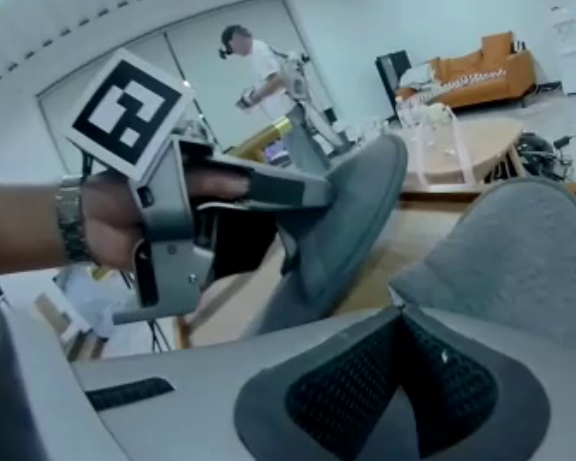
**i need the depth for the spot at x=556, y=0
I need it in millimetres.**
roughly 844 millimetres

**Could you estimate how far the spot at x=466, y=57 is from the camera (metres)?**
roughly 2.061 metres

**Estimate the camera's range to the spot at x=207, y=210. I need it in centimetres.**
roughly 18.4 centimetres

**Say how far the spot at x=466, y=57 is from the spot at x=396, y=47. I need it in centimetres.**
roughly 122.8 centimetres

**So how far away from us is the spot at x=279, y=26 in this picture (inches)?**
roughly 124.5 inches

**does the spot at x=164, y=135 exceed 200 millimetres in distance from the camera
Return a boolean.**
false

